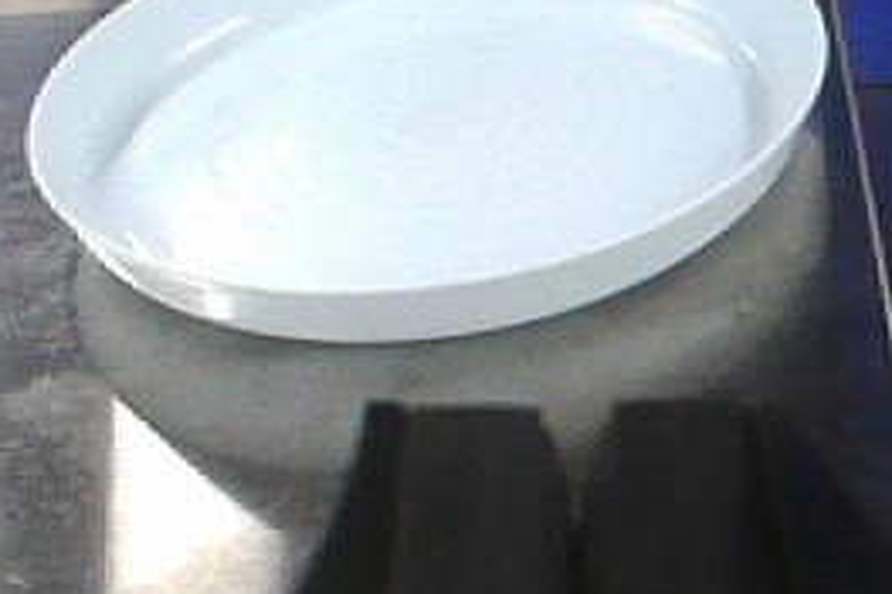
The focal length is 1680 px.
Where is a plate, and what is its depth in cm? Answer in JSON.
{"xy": [425, 120], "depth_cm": 40.0}
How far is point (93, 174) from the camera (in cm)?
38.1
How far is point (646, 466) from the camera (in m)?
0.10
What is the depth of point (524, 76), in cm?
41.4
